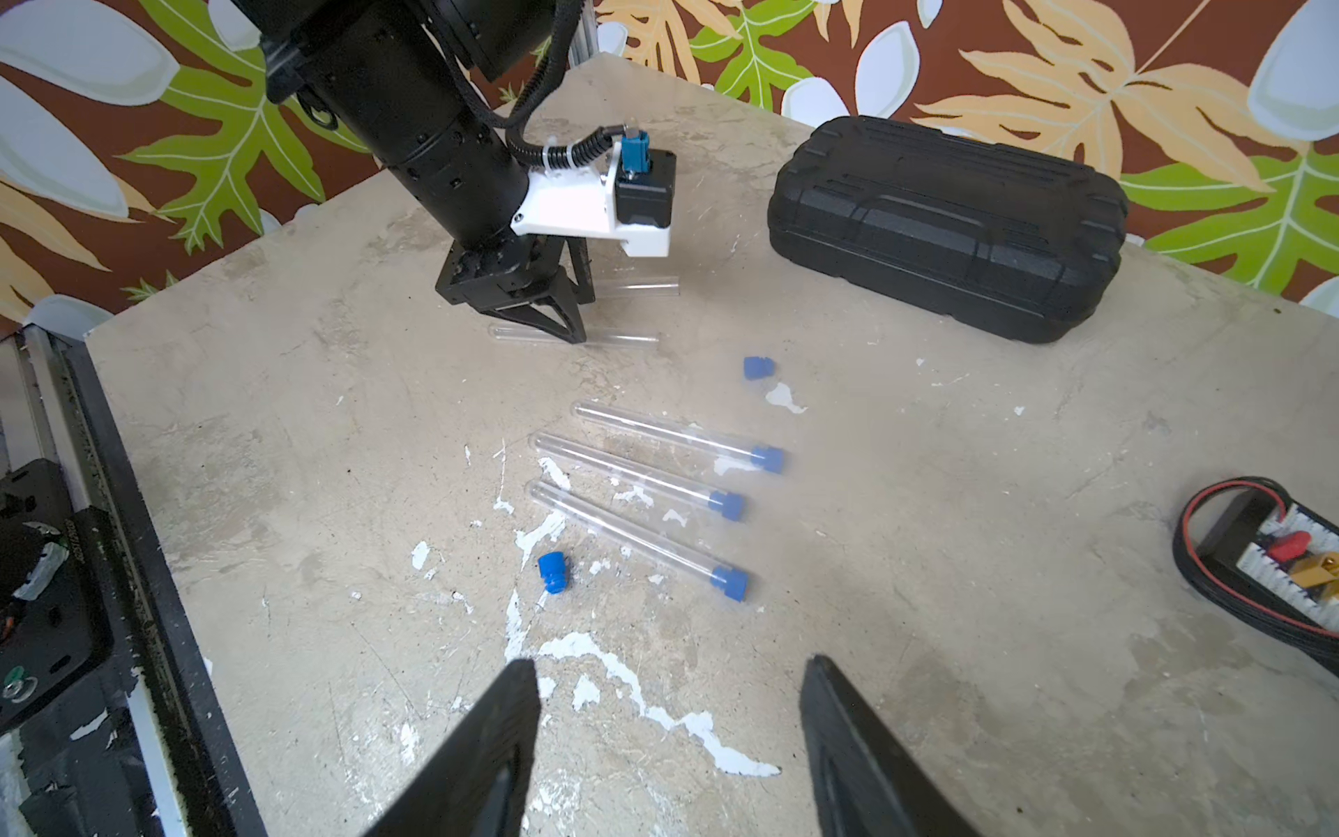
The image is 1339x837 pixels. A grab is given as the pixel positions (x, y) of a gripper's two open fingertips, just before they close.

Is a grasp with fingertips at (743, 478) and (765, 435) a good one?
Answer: Yes

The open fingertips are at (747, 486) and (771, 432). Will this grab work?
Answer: Yes

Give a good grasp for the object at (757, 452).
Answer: [[757, 484], [775, 439]]

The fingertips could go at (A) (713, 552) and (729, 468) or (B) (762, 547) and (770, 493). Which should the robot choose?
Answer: A

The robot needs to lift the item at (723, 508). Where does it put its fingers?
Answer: [[717, 535], [729, 483]]

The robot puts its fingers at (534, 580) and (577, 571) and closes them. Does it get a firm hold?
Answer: Yes

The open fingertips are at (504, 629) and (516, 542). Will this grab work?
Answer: No

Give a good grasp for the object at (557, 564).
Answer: [[527, 585], [583, 568]]

